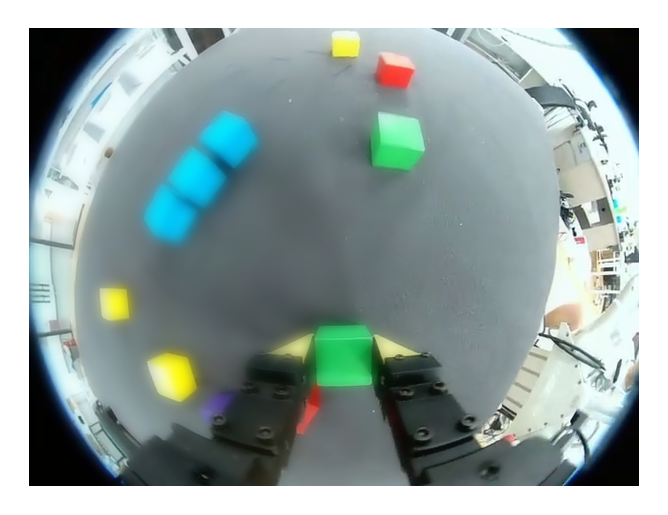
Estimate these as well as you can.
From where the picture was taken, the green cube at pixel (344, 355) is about 4 inches away.
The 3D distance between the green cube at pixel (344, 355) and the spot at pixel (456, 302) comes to 4 inches.
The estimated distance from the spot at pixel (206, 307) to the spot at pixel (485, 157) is 11 inches.
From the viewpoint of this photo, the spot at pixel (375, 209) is 5 inches away.
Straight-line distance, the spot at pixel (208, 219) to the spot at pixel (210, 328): 3 inches.
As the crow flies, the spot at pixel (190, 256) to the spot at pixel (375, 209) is 6 inches.
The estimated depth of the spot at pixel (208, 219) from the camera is 5 inches.
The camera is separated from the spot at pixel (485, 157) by 6 inches.
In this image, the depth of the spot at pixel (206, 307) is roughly 5 inches.
